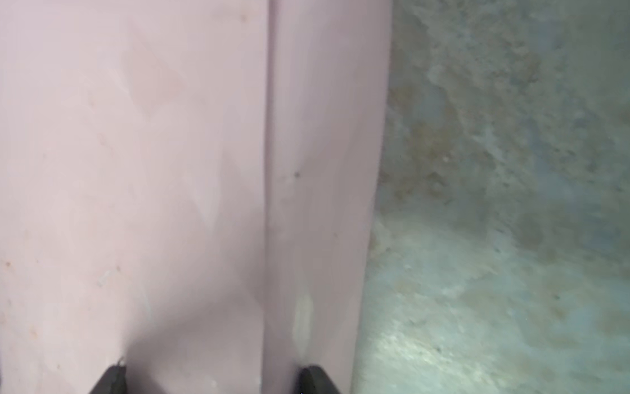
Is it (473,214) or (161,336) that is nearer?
(161,336)

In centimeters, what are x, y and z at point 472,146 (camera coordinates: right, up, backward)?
(4.5, 1.5, -13.0)

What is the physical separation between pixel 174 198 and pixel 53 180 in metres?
0.036

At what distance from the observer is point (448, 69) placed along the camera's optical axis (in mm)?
127

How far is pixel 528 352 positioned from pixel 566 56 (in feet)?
0.268

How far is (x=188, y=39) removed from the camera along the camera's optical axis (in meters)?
0.059

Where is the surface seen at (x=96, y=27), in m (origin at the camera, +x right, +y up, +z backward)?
(-0.042, 0.030, -0.063)

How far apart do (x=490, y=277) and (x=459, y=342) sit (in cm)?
2.4

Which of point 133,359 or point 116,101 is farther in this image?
point 133,359

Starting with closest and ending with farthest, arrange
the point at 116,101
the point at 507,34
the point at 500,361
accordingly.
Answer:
1. the point at 116,101
2. the point at 507,34
3. the point at 500,361

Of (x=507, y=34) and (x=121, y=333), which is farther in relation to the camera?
(x=507, y=34)

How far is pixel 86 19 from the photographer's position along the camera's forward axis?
64 mm

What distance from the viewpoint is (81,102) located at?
0.229ft

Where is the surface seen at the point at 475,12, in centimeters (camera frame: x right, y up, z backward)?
(4.4, 5.0, -12.2)

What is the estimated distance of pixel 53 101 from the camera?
0.238ft

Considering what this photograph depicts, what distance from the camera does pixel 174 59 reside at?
0.199 feet

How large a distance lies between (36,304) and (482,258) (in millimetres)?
136

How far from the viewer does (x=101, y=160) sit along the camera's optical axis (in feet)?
0.237

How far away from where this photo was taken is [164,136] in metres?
0.066

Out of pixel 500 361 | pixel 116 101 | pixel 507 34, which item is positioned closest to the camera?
pixel 116 101

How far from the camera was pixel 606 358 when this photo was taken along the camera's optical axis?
0.442 ft

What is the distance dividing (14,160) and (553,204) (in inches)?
5.90

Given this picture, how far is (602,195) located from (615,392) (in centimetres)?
5.3
